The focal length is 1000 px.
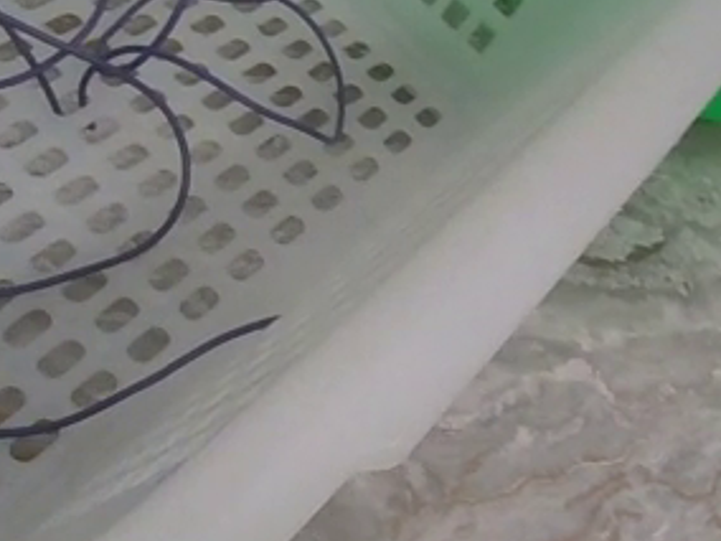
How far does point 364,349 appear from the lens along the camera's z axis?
0.130 metres

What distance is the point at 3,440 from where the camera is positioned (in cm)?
20.6

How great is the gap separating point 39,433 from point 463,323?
112 millimetres

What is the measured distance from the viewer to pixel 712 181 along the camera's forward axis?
1.081ft

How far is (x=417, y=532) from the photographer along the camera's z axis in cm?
23.0

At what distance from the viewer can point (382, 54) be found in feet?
0.979

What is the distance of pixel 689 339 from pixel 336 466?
20.0 centimetres

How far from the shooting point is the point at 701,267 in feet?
1.006

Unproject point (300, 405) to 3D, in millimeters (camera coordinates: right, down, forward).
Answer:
(-7, 16, 123)

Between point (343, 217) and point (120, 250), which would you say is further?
point (343, 217)

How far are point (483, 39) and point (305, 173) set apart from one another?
0.072 m

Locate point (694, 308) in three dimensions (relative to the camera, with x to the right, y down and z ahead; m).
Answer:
(0.103, 0.012, 0.296)

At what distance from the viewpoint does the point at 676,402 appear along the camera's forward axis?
0.902 feet

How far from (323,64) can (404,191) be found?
0.045 meters

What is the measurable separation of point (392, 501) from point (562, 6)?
0.474ft

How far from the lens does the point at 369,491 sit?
231 mm

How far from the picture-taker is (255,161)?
0.859ft

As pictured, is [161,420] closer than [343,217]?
Yes

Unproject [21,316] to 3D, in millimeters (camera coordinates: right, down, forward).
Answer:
(-70, 10, 220)

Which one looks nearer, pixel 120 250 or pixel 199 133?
pixel 120 250

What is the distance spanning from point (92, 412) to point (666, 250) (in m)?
0.180
